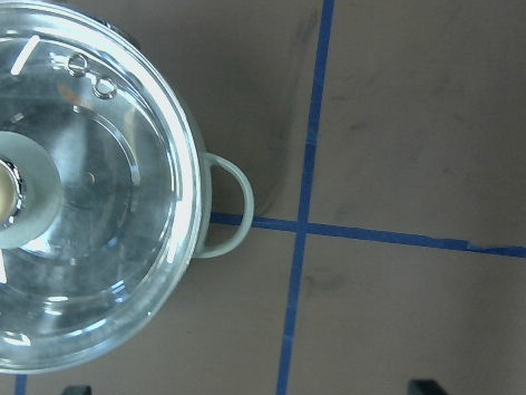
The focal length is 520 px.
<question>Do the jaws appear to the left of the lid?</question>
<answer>no</answer>
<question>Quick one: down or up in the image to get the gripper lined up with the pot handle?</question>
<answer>up</answer>
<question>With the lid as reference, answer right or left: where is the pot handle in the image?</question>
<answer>right</answer>
